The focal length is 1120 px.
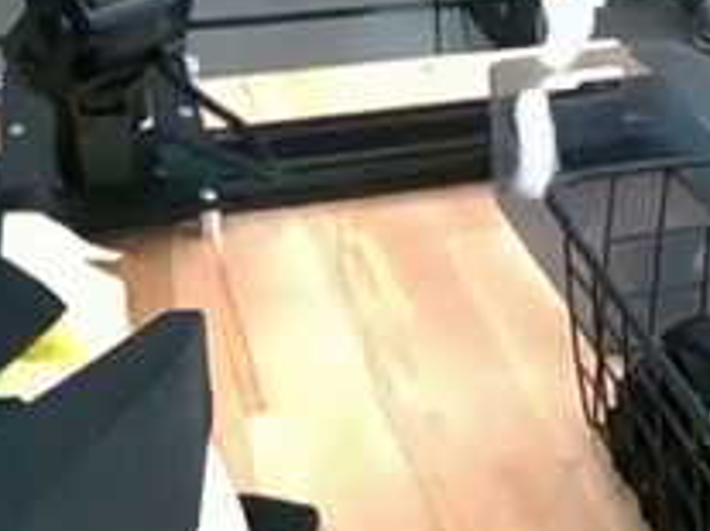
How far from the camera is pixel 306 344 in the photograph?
1.871ft

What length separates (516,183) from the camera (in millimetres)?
671

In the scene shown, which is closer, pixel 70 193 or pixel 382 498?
pixel 382 498

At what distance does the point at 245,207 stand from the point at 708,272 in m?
0.274

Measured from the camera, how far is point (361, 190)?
2.265ft

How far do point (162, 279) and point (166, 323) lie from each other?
51.7 cm

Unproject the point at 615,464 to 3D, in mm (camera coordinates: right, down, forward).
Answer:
(115, 87, 495)

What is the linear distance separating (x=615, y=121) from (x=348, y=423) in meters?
0.286

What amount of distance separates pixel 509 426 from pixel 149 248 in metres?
0.237

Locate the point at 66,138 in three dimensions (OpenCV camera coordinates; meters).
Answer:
(-0.165, -0.074, 0.635)

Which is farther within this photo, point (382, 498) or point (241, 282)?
point (241, 282)

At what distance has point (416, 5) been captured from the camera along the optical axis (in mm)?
3149

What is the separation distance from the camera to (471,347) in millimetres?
569

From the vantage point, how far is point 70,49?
580 mm

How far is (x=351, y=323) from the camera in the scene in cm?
58.4

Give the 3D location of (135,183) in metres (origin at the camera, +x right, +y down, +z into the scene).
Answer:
(-0.127, -0.049, 0.646)

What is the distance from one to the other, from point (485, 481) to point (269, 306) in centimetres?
16.1

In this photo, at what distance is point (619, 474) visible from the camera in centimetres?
49.5

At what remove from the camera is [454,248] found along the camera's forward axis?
643 mm

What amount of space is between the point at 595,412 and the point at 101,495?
0.465 m
